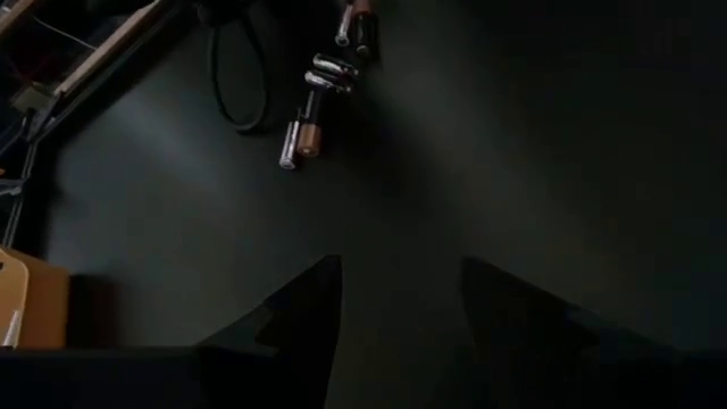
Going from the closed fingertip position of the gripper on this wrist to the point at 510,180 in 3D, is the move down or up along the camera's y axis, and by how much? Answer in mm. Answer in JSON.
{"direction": "up", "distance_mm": 32}

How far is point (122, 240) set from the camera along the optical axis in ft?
1.014

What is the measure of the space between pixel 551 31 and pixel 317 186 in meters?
0.154

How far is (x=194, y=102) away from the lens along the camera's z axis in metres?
0.344

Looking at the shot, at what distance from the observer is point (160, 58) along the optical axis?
430 mm

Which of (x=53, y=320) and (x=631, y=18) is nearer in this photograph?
(x=631, y=18)

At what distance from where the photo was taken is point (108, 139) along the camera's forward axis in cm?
40.6

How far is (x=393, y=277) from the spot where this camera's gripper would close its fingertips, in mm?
70

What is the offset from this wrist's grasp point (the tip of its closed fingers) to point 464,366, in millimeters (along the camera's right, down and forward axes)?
(29, 45, 38)

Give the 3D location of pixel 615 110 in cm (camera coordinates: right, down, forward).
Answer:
(10.9, -4.3, 16.0)

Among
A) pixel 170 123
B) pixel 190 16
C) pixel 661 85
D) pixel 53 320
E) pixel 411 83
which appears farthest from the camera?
pixel 190 16

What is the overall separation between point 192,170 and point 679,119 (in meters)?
0.308

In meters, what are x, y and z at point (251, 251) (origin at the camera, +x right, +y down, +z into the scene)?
(-0.071, 0.027, 0.230)

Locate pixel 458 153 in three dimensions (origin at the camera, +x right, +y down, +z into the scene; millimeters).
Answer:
(47, -28, 188)

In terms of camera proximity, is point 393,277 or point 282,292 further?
point 393,277

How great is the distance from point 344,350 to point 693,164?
16.3 cm

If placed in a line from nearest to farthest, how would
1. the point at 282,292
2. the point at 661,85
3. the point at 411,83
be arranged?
the point at 282,292
the point at 661,85
the point at 411,83

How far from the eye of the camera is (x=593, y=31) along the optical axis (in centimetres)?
18.0

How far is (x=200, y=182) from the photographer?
0.287 meters

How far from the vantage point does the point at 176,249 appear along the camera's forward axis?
0.879ft

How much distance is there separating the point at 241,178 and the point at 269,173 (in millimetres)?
27

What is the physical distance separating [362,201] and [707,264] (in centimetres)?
14.5

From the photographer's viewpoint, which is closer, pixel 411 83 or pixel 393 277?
pixel 393 277

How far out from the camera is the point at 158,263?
272 mm

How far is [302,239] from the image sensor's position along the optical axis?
0.214m

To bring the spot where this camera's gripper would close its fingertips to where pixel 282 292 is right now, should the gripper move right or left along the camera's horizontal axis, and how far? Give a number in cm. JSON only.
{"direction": "left", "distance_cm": 2.8}

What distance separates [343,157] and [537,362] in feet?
0.574
